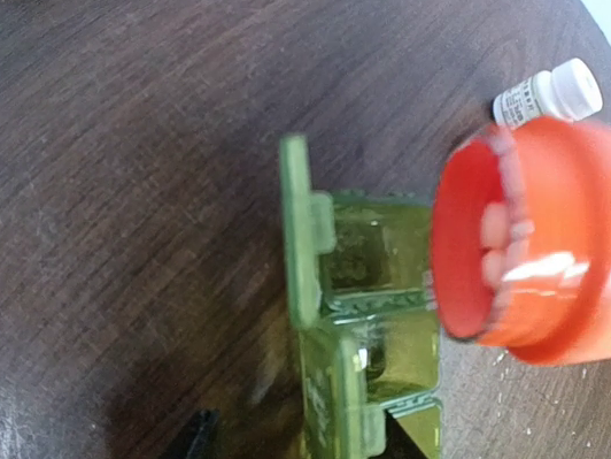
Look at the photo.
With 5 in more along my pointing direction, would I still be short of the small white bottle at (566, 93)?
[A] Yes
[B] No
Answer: [B]
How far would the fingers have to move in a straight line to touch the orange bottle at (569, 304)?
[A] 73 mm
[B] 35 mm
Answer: [A]
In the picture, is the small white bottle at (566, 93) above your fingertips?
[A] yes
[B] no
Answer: [A]
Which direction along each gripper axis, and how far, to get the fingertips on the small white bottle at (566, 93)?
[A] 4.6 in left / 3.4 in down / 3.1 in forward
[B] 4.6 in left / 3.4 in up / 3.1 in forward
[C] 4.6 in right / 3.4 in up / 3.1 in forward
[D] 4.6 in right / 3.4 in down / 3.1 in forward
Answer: [C]
